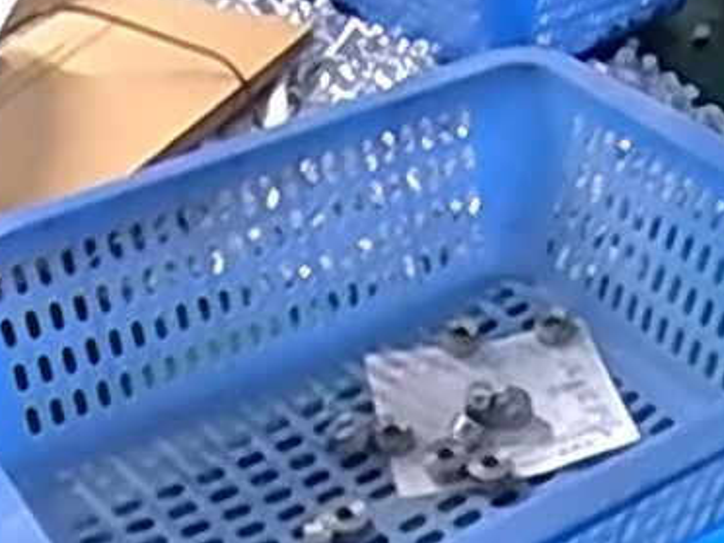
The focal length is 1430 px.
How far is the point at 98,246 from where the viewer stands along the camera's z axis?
61.9 cm

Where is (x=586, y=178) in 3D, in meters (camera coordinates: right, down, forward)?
(0.110, -0.045, 0.696)

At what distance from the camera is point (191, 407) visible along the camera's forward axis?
2.170ft

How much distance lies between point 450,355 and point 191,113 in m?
0.209

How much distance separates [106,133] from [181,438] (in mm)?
228

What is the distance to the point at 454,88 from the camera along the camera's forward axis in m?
0.684

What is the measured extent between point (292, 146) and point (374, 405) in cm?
12.6

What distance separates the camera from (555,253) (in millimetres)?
719

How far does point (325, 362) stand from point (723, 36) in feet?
1.358

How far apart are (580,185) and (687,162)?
0.069 meters

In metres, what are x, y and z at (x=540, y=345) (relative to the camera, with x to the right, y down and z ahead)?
(0.086, 0.036, 0.689)

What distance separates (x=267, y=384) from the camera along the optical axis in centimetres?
67.9

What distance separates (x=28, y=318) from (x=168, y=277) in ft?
0.217

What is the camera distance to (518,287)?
0.718 m

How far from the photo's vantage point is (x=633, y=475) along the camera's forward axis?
462 millimetres

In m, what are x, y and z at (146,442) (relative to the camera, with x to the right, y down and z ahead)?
(-0.097, 0.077, 0.645)

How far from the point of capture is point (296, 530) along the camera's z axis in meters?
0.611

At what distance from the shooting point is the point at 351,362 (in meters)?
0.685
